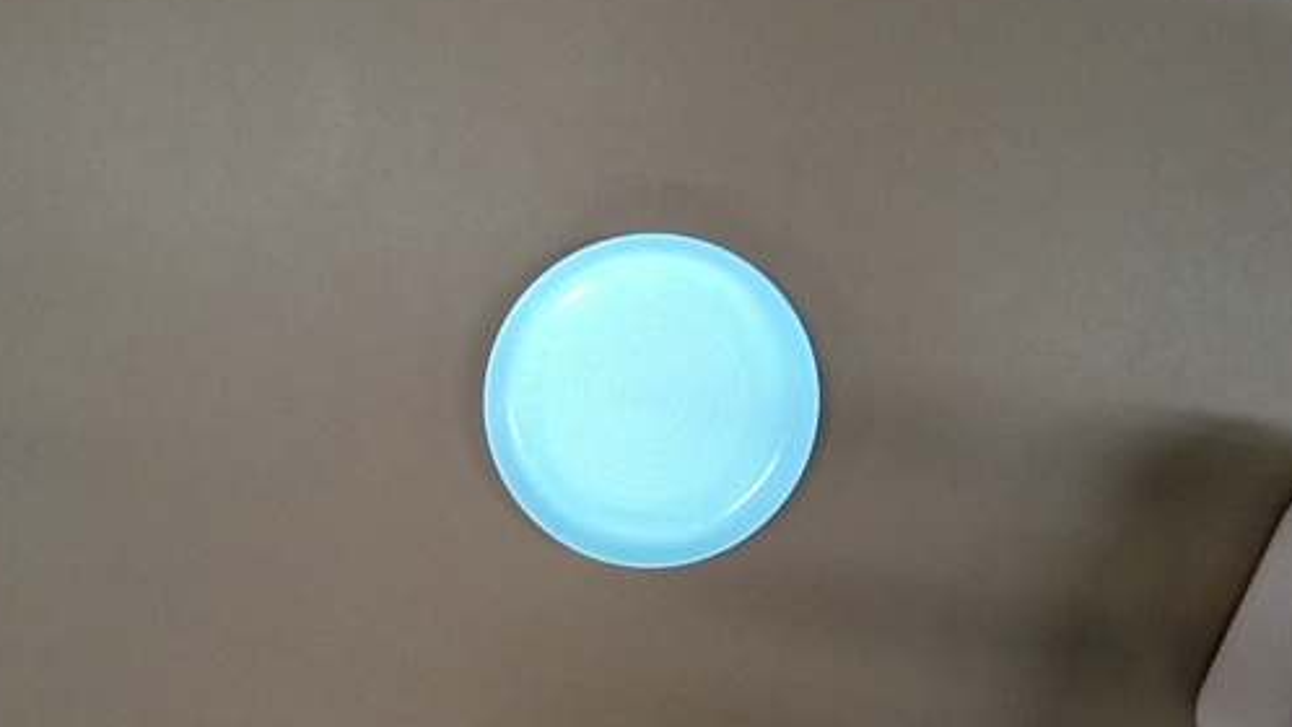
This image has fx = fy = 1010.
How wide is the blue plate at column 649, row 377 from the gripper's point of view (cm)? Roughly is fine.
19 centimeters
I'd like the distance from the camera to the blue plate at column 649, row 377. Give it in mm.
567 millimeters
